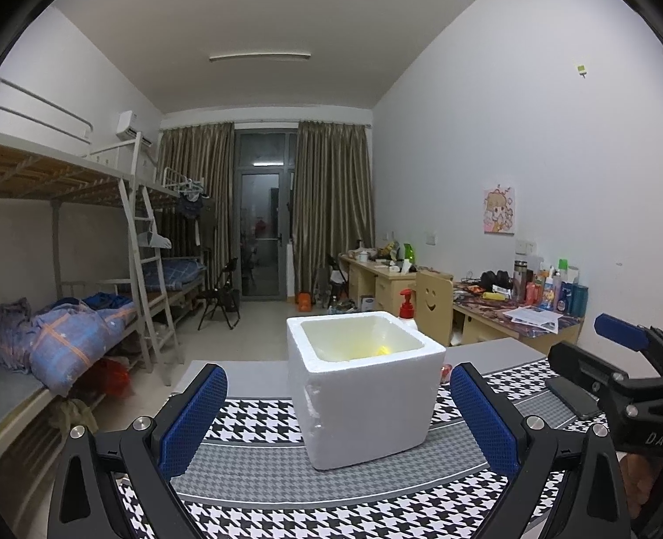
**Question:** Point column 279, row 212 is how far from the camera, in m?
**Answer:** The depth is 4.00 m.

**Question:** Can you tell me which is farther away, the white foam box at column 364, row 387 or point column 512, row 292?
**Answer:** My answer is point column 512, row 292.

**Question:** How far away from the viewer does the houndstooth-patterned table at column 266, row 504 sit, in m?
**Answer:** Estimated at 0.22 m.

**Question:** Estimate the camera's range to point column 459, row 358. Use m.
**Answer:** It's roughly 0.61 m from the lens.

